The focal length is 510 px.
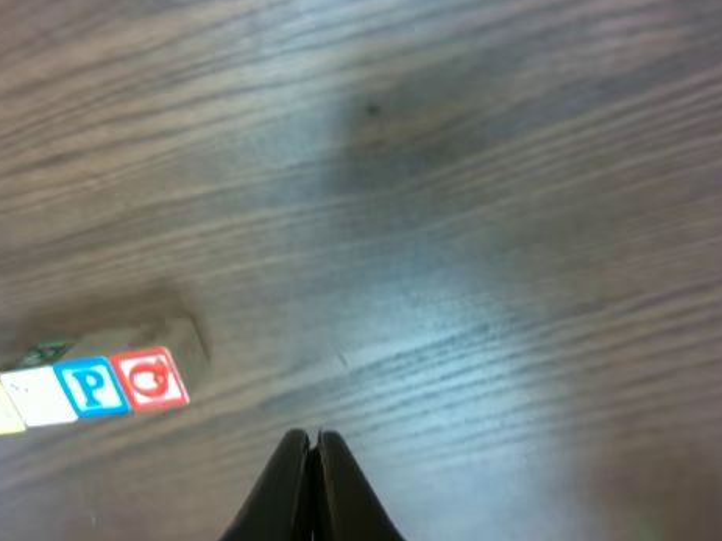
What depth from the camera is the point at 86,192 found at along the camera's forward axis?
21.3cm

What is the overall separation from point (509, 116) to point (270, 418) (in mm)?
178

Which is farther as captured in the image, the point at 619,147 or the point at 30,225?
the point at 30,225

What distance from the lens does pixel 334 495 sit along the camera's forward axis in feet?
0.221

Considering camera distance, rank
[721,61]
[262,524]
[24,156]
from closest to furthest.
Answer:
1. [262,524]
2. [721,61]
3. [24,156]

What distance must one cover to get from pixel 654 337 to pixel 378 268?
12.0cm

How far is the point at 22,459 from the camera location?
279 millimetres

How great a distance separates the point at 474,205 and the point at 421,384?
8.8cm

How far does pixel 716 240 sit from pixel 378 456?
0.174 m

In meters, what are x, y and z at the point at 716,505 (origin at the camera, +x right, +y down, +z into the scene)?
(0.169, 0.112, 0.257)

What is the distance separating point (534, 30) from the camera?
18.3 centimetres

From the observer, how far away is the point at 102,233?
22.1 cm

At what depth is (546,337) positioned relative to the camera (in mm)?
229

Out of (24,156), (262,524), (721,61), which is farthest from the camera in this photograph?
(24,156)

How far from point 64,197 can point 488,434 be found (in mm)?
227

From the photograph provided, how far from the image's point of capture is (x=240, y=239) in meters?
0.218

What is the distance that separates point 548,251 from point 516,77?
7.0 centimetres

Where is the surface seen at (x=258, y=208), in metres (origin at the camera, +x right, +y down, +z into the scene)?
(-0.044, -0.027, 0.213)

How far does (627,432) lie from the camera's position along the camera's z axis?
0.804 ft

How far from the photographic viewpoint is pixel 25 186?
0.213 m

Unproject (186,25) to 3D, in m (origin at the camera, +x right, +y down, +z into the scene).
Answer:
(-0.067, -0.093, 0.186)

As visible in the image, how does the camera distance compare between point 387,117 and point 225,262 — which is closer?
point 387,117
